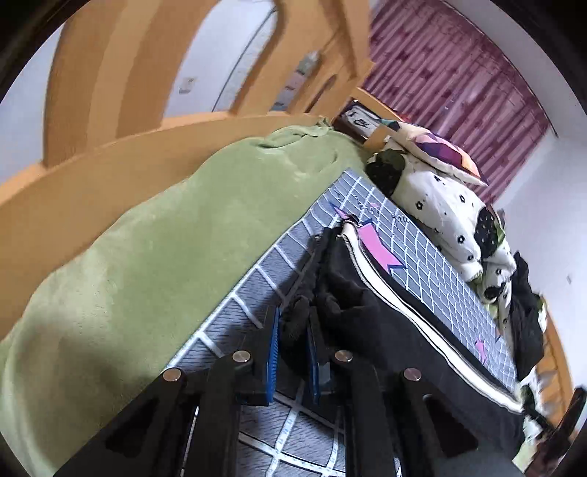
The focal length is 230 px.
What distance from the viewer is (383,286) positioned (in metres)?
0.26

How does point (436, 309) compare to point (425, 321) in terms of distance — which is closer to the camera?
point (425, 321)

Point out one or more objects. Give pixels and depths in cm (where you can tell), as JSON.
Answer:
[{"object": "pants", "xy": [367, 304]}, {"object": "green blanket", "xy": [146, 238], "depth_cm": 13.3}]

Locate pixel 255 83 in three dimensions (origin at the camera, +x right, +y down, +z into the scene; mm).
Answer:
(-47, -228, 235)

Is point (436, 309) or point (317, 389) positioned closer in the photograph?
point (317, 389)

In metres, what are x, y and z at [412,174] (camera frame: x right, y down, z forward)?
(0.366, -0.241, 0.573)

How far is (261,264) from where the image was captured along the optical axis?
0.19 metres

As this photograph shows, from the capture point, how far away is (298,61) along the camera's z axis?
0.875ft

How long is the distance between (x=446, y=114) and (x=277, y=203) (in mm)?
2357

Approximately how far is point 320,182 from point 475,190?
100.27 inches

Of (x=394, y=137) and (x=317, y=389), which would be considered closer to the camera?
(x=317, y=389)

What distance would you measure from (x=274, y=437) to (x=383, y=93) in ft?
7.93

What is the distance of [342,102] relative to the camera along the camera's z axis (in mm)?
782

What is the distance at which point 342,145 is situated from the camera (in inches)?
30.10

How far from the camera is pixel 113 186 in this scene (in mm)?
135

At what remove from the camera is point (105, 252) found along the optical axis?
10.7 cm

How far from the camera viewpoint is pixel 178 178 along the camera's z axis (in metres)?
0.22

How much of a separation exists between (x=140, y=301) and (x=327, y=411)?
14.6cm
